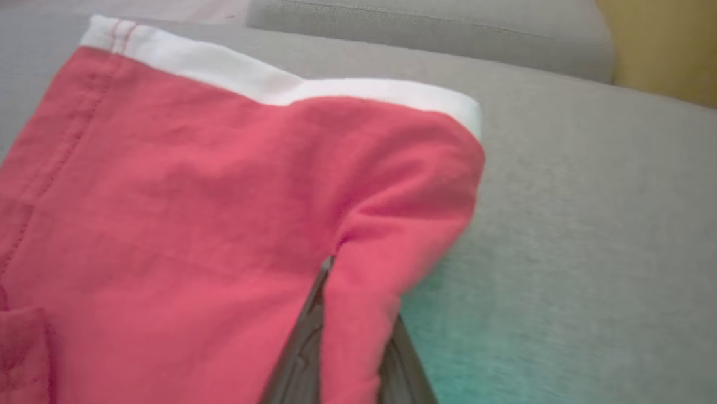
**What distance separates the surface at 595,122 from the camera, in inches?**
Roughly 8.9 inches from the viewpoint.

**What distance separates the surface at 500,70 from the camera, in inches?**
Roughly 10.7 inches from the viewpoint.

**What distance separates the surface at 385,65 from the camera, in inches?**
Roughly 10.1 inches from the viewpoint.

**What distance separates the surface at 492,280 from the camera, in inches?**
Roughly 5.2 inches from the viewpoint.

